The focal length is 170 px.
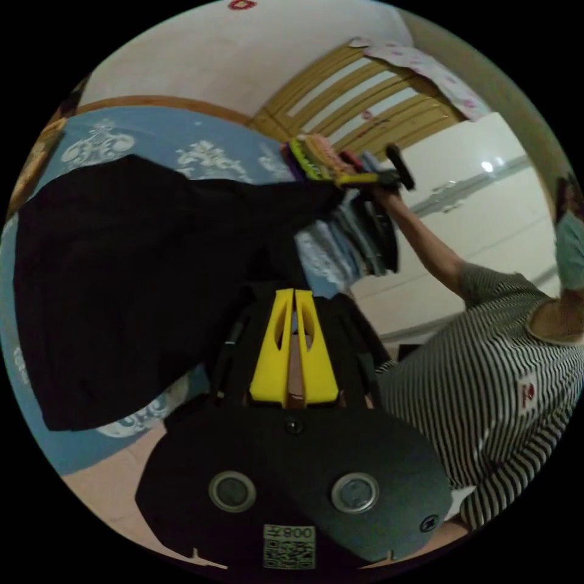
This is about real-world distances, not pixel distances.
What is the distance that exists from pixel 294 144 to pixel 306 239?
79.4 centimetres

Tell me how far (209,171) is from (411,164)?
2228mm

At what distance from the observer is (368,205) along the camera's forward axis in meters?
0.880

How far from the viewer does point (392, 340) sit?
122.95 inches

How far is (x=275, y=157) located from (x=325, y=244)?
734 mm

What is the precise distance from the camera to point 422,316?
8.081ft

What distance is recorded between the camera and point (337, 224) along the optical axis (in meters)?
1.053

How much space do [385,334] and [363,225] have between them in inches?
112.66

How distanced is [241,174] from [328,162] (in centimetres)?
56.8

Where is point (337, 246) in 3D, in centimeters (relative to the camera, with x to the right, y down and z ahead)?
(28.7, -34.1, 109.7)

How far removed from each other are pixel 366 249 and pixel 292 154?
33.24 inches

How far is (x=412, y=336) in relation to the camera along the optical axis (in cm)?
279.5

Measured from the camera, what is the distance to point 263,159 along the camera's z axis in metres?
0.845

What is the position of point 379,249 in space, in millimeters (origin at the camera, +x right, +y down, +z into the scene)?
(535, -302, 980)

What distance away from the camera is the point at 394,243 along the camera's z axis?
0.933 metres

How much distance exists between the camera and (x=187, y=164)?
0.470 metres

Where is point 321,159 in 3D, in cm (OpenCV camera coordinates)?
(17.2, -87.3, 87.2)

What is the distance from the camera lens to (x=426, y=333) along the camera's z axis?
2.583m
